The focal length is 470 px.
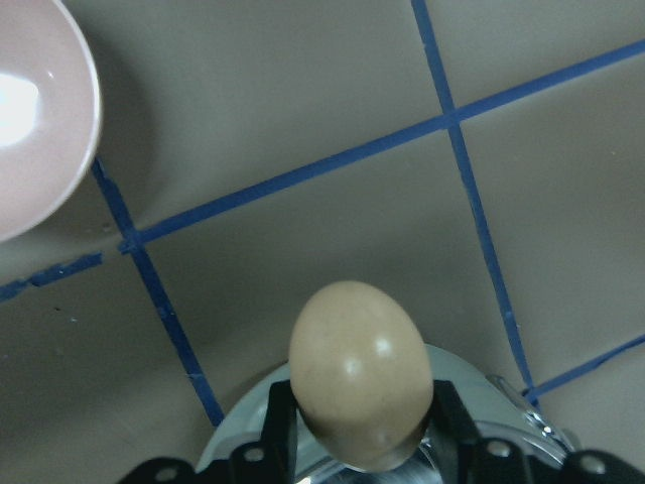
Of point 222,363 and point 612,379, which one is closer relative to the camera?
point 222,363

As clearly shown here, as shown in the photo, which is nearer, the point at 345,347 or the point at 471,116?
the point at 345,347

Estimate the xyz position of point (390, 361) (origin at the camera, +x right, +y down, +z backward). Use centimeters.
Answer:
(2.0, 3.8, -14.6)

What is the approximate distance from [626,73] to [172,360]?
0.411 m

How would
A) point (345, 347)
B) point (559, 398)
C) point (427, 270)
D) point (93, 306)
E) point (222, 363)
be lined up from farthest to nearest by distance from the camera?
point (559, 398) → point (427, 270) → point (222, 363) → point (93, 306) → point (345, 347)

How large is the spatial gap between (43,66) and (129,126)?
0.055m

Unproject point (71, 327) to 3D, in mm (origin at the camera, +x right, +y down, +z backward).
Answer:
(-169, 57, -307)

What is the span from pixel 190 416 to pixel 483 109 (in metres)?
0.310

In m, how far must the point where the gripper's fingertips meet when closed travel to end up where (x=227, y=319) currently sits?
0.188

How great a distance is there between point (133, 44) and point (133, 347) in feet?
0.649

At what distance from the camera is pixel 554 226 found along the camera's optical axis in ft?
1.242

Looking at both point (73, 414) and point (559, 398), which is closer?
point (73, 414)

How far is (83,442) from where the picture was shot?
1.046 feet

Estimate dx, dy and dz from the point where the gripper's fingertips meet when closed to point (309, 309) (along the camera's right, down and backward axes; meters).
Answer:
(-0.018, -0.035, -0.003)

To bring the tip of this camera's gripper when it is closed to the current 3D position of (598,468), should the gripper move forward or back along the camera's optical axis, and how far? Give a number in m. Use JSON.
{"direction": "back", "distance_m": 0.059}

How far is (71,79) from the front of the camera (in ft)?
0.863

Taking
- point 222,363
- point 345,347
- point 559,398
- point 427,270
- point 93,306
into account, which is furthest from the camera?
point 559,398

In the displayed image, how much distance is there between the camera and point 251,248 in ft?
1.072

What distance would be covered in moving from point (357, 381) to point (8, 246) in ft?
0.853

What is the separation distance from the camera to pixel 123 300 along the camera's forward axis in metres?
0.312

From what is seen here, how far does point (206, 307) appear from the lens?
1.068 ft

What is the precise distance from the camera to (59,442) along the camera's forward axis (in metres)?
0.315

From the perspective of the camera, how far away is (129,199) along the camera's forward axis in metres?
0.304

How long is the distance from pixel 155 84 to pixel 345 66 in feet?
0.415

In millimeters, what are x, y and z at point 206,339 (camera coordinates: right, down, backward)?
(-85, 69, -328)

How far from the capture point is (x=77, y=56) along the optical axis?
25.5 centimetres

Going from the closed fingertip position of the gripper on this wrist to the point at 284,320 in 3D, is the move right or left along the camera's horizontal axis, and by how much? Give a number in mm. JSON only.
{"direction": "left", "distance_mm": 43}
